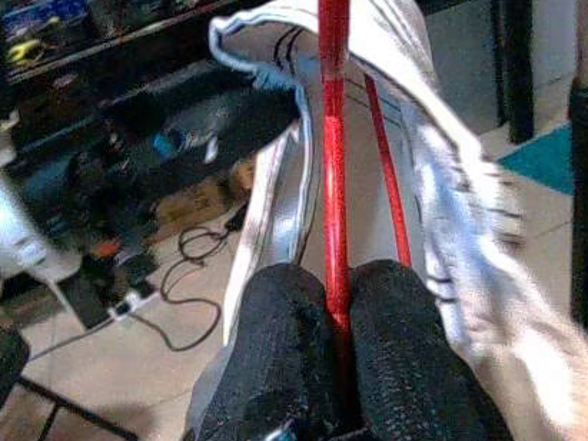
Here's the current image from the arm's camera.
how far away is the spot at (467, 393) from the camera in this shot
6.4 cm

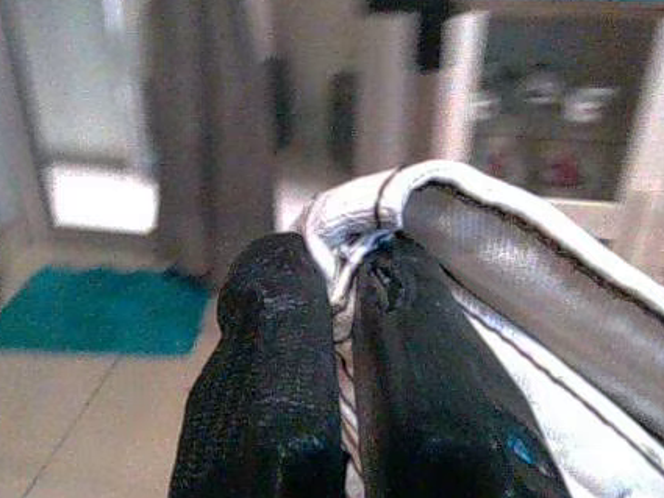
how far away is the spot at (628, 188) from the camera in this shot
96.4 cm

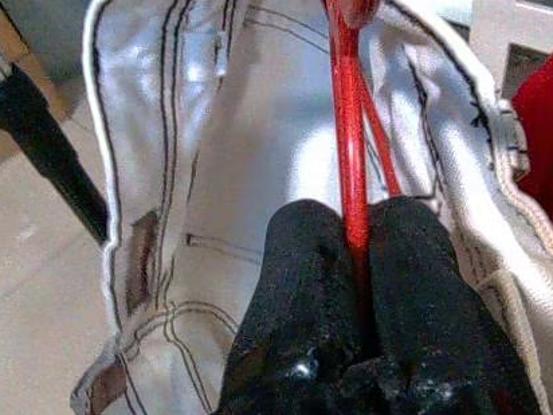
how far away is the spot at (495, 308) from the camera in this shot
9.5 cm

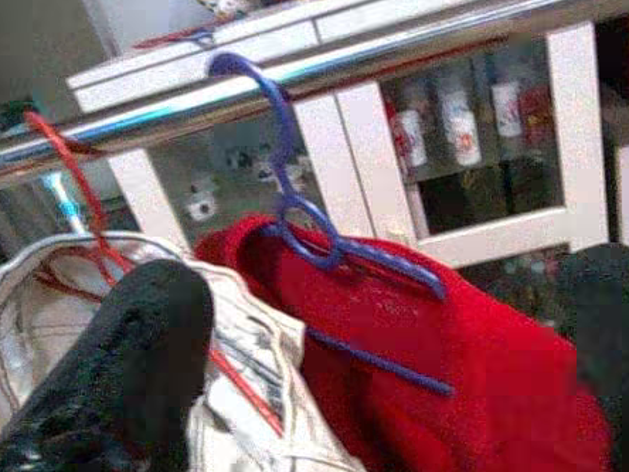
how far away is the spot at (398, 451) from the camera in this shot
27.0 cm

